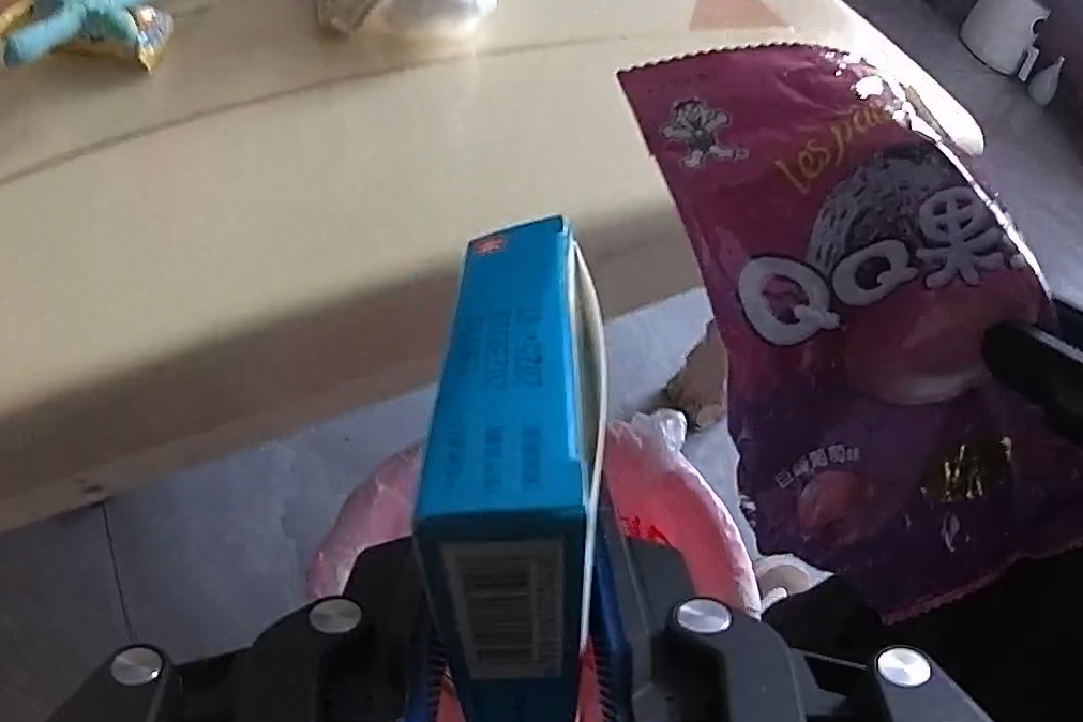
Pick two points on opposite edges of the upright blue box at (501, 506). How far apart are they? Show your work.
True size ≈ 1.7 cm
Edge pixels: (415, 500), (596, 514)
Size in pixels = √((596 - 415)² + (514 - 500)²) = 182 px
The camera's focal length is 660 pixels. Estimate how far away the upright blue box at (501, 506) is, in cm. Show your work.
Distance = focal length × true size / size in pixels = 660 × 1.7 / 182 = 6.2 cm
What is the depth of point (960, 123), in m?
0.38
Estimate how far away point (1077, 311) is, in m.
0.12
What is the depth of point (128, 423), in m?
0.20
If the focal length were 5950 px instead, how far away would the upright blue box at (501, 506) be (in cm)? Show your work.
Distance = focal length × true size / size in pixels = 5950 × 1.7 / 182 = 55.6 cm
